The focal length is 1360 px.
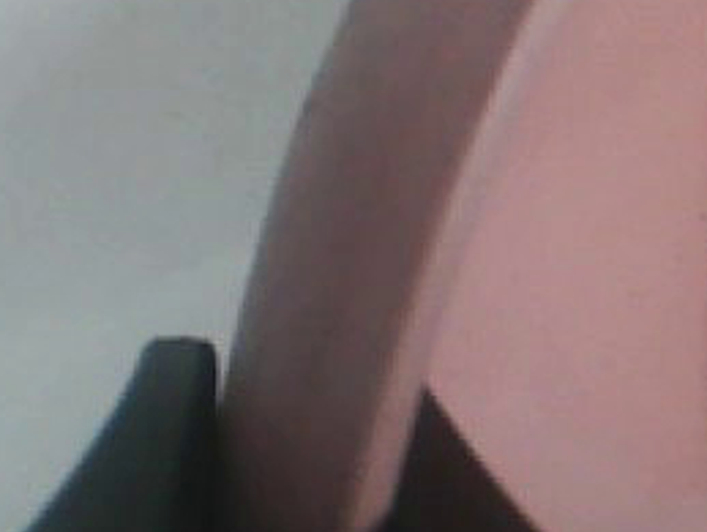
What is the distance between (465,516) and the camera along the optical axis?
0.091 metres

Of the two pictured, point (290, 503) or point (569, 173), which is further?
point (569, 173)

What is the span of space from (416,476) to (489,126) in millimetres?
27

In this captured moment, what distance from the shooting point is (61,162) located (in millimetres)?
279

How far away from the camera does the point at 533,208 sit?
0.133 meters

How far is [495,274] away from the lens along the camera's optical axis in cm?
13.1

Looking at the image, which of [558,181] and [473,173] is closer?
[473,173]

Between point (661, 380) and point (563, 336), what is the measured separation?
0.063 feet

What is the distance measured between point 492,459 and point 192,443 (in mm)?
46

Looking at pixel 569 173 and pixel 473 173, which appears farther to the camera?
pixel 569 173

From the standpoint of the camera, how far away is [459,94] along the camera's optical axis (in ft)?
0.271

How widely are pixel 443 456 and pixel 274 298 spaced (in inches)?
0.66

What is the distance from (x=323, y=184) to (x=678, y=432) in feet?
0.265

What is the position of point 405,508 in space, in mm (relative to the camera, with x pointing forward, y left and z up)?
(92, -3, -15)

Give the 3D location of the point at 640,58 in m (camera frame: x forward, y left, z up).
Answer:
(0.137, -0.029, 0.021)

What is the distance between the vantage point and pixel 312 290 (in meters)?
0.089

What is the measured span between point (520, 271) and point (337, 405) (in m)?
0.050

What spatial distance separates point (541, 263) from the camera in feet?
0.446

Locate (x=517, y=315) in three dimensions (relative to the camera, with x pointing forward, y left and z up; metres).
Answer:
(0.135, -0.016, -0.005)

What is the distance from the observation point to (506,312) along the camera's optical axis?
133 mm

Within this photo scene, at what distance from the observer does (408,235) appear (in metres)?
0.083
